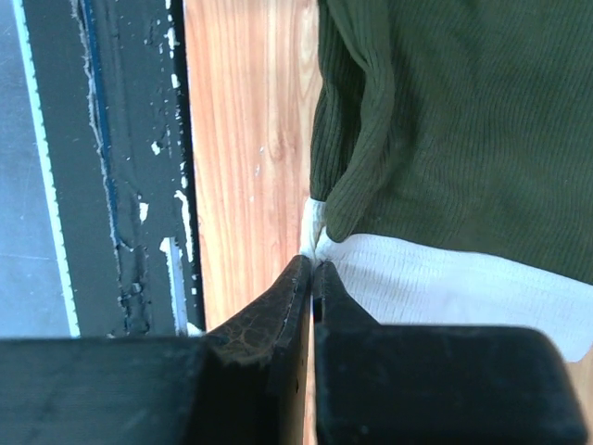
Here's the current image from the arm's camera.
Query: How far from the camera would you say point (560, 196) is?
[A] 14.7 centimeters
[B] 23.3 centimeters
Result: [A]
Query: How far are point (560, 196) and point (464, 140) from each other?
[A] 7.6 centimeters
[B] 4.3 centimeters
Result: [B]
Query: In terms of distance from the camera, does point (464, 140) exceed point (136, 128)?
[A] Yes
[B] No
Result: [B]
Query: Next, the distance between point (592, 400) and point (136, 128).
[A] 28.4 centimeters
[B] 18.4 centimeters
Result: [A]
Query: Find the depth of point (122, 47).
[A] 24.5 centimeters
[B] 44.1 centimeters
[C] 13.6 centimeters
[D] 79.4 centimeters
Result: [A]
Query: what is distance of point (182, 322) to the camera
[A] 27.5 centimeters
[B] 19.6 centimeters
[C] 38.6 centimeters
Result: [A]
Query: If you measured straight from point (122, 47) to point (26, 95) with a ruler, what would you get?
[A] 1.3 centimeters
[B] 2.5 centimeters
[C] 9.5 centimeters
[D] 4.9 centimeters
Result: [C]
